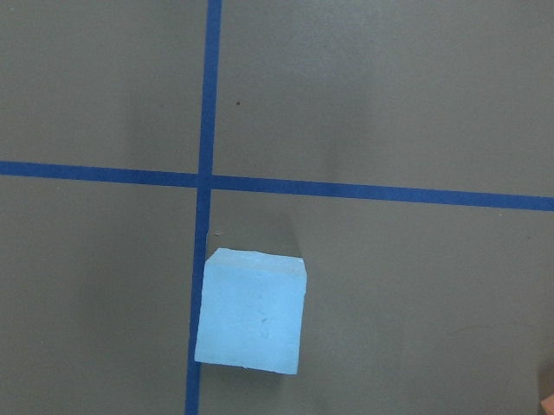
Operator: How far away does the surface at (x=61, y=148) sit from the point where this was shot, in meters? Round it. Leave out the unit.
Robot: 0.30
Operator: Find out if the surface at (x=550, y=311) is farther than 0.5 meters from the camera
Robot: Nope
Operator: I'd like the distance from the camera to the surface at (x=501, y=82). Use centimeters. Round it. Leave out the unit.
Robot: 29
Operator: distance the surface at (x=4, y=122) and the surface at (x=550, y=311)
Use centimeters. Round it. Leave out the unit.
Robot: 44
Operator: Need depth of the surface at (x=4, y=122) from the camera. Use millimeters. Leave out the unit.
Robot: 296
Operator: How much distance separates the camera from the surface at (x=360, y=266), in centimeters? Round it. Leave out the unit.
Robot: 30
